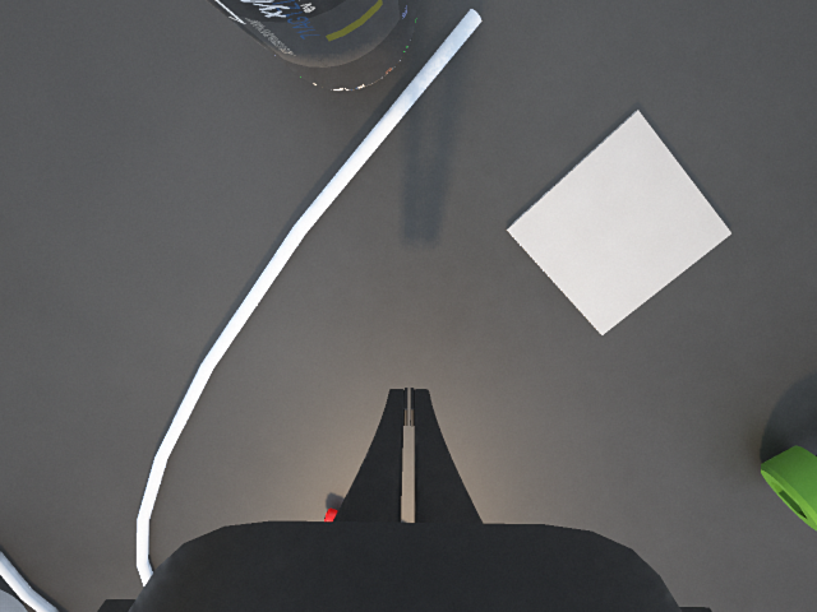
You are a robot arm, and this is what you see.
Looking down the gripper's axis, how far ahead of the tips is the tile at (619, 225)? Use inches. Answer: 1.2
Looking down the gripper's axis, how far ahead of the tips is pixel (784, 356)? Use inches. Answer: 1.2
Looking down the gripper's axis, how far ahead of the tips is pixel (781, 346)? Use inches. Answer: 1.2
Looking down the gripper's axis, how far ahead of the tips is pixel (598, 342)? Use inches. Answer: 1.3
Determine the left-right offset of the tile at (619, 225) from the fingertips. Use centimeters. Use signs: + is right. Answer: 8.1
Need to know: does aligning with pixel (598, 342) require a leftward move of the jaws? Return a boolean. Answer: false
